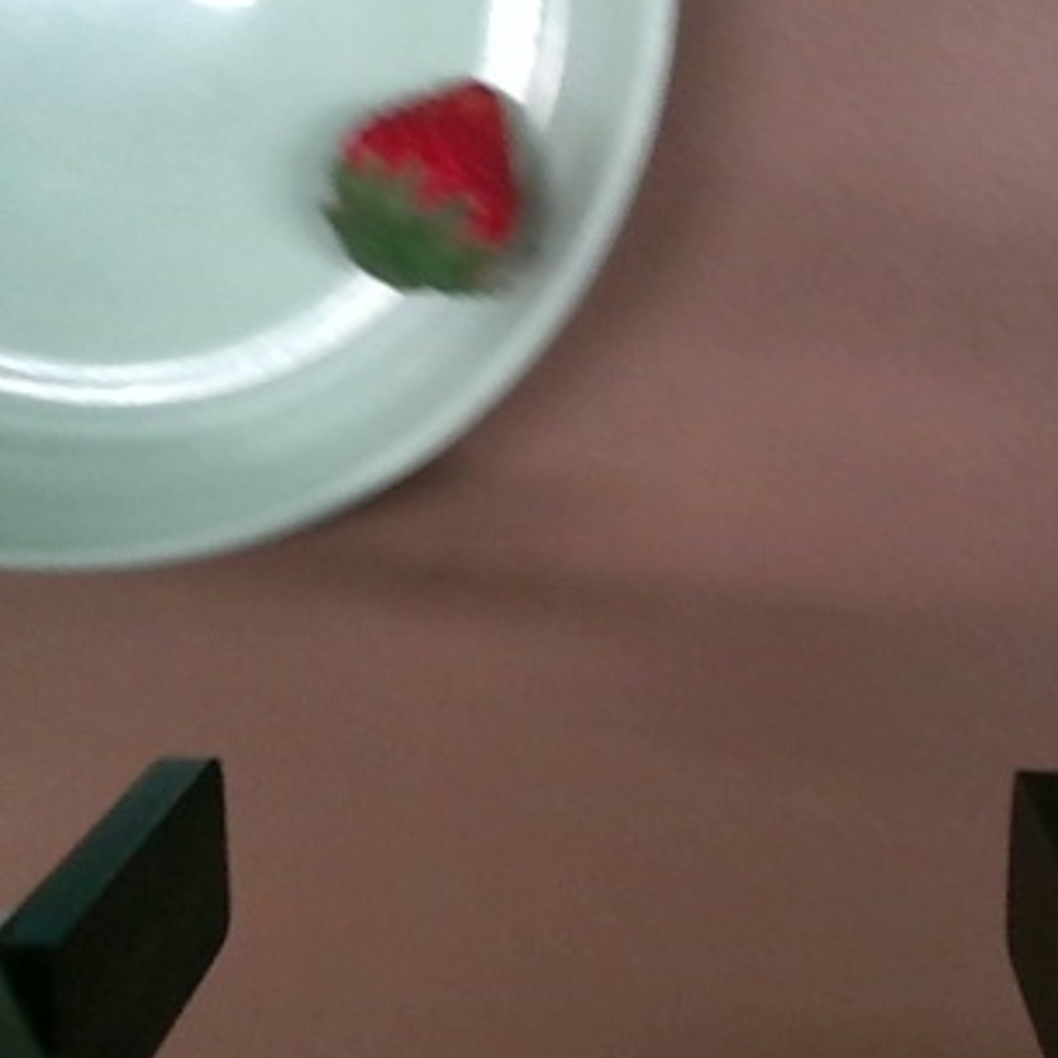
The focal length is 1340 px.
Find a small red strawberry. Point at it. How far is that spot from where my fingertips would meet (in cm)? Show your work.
Where the fingertips would meet: pixel (619, 844), depth ≈ 16.4 cm
Small red strawberry: pixel (429, 194), depth ≈ 20.9 cm
Forward = object depth − fingertip depth = 20.9 − 16.4 = 4.5 cm
Right of the fingertips ≈ -3.3 cm
Down from the fingertips ≈ -8.5 cm
Distance = √(forward² + right² + down²) = √(4.5² + (-3.3)² + (-8.5)²) = 10.2 cm
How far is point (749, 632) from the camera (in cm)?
25.5
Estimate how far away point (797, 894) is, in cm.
26.6
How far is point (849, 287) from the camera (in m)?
0.245
